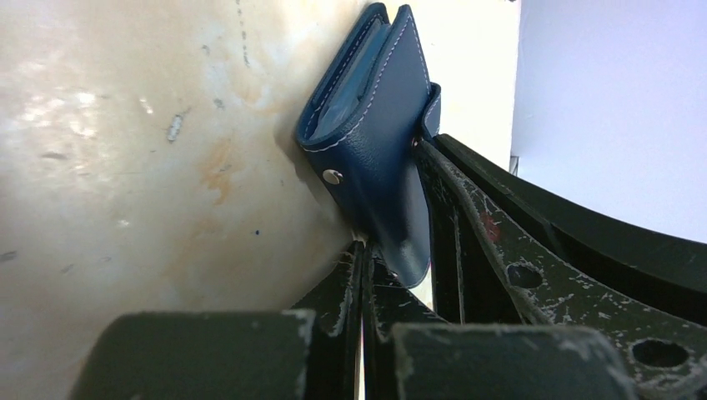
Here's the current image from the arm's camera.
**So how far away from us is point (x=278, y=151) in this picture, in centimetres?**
approximately 10.4 cm

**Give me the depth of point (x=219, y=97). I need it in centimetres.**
approximately 8.4 cm

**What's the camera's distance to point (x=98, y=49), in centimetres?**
approximately 6.1 cm

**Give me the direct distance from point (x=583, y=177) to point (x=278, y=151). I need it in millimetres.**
approximately 650 mm

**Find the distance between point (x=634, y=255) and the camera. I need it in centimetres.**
approximately 8.9 cm

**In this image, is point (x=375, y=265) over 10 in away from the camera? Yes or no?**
no

